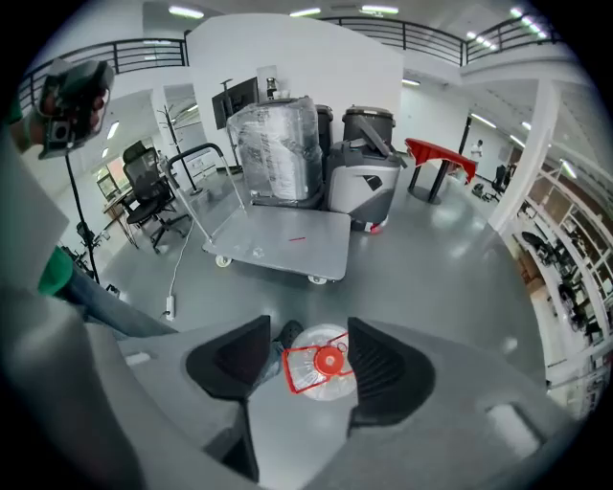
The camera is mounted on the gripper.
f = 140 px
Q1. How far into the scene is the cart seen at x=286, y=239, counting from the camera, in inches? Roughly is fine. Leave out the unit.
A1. 39

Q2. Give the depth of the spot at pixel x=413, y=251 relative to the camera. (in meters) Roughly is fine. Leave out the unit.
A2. 1.09

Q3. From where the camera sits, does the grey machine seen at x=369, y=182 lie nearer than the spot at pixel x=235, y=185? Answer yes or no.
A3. yes

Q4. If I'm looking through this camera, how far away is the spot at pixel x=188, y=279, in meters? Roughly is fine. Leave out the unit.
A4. 1.01

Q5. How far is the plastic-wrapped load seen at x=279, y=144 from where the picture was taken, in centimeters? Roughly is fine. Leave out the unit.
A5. 95

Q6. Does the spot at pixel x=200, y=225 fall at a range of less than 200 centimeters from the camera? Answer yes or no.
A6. yes

